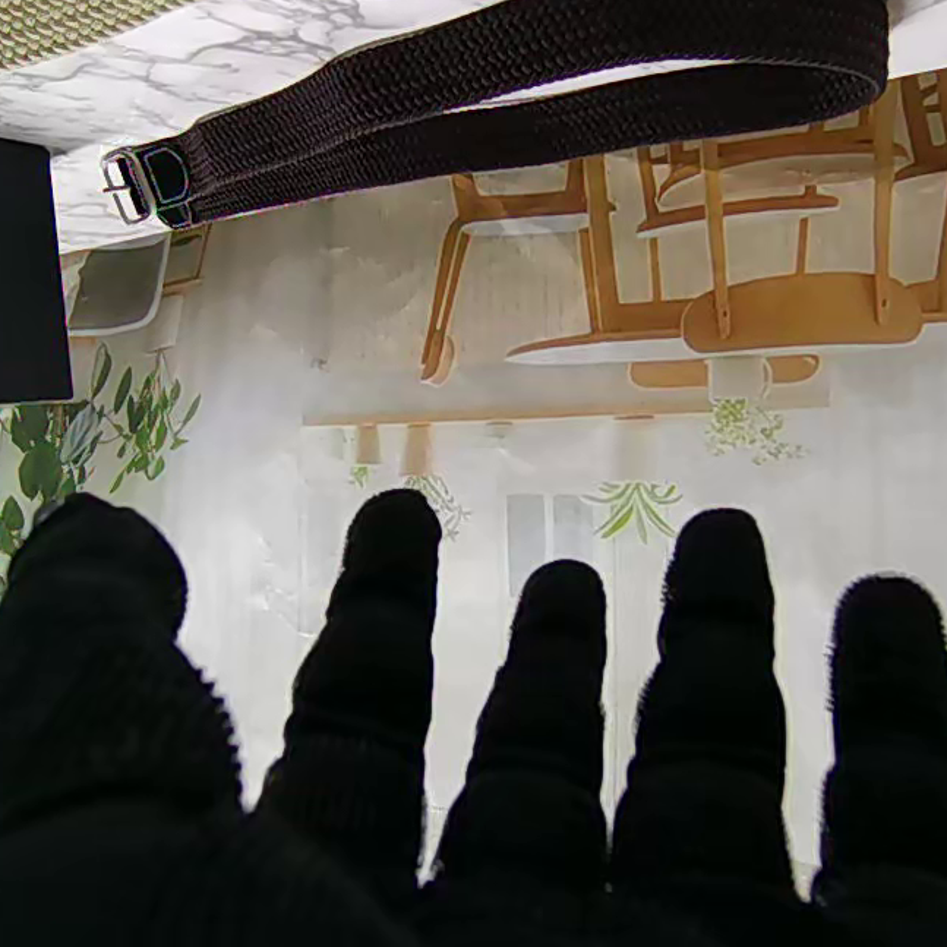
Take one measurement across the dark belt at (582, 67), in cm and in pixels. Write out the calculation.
True size ≈ 35.8 cm
Endpoints: (171, 136), (886, 17)
Apparent size = √((886 - 171)² + (136 - 17)²) = 725 px
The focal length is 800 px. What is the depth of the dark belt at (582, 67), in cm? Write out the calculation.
Depth = focal length × true size / apparent size = 800 × 35.8 / 725 = 39.5 cm
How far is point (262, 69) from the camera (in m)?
0.36
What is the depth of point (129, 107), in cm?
40.3
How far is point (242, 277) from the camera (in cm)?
87.3
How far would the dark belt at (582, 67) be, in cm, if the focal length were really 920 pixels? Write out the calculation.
Depth = focal length × true size / apparent size = 920 × 35.8 / 725 = 45.4 cm
